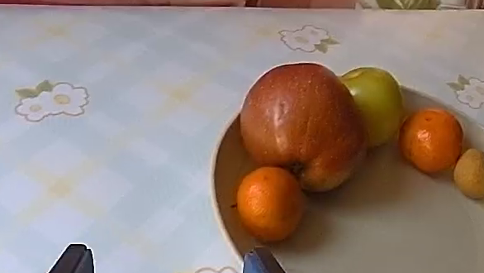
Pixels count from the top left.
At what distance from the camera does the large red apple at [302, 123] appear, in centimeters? 29.7 centimeters
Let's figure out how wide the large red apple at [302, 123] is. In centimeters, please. 6.8 centimeters
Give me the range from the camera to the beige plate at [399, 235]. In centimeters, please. 31.0 centimeters
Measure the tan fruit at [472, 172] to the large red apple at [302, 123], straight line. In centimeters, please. 11.6 centimeters
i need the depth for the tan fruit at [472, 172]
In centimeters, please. 32.3 centimeters
